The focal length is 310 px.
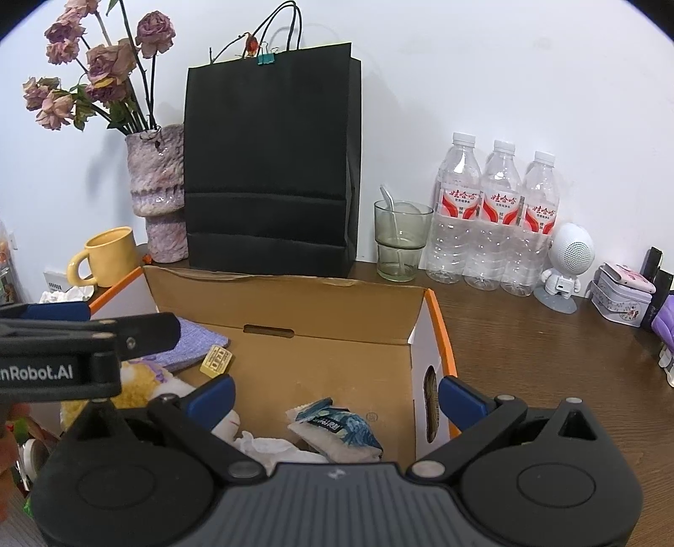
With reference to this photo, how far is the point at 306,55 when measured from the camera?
293 millimetres

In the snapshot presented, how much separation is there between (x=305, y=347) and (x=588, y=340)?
1.287 feet

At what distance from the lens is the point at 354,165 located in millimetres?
388

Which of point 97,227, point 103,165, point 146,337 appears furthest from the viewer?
point 97,227

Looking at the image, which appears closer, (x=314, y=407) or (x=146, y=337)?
(x=146, y=337)

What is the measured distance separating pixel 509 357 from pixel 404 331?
13.1 centimetres

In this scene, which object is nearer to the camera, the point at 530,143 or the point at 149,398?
the point at 149,398

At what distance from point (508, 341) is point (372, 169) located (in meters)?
0.318

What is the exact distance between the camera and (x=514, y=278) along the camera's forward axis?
43.7 cm

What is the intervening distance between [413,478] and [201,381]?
0.262 m

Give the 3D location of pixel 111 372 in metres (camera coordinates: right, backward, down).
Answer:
(-0.080, -0.087, 0.025)

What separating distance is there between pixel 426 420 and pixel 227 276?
0.236 metres

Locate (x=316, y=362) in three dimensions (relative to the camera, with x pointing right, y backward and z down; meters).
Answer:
(-0.022, -0.307, 0.059)

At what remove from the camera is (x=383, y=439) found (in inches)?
9.09

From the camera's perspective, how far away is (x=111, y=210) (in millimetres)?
612

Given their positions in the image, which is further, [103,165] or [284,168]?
[103,165]

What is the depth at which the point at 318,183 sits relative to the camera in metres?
0.367

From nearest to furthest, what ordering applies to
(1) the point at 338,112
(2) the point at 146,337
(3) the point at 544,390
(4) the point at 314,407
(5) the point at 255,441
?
1. (2) the point at 146,337
2. (5) the point at 255,441
3. (4) the point at 314,407
4. (3) the point at 544,390
5. (1) the point at 338,112

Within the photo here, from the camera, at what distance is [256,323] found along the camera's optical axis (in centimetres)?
34.0

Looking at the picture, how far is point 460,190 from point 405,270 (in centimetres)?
14.3

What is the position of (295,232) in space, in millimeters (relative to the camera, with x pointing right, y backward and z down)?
(-58, -410, -94)

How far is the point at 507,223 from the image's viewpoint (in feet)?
1.278

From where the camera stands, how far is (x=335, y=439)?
0.637ft
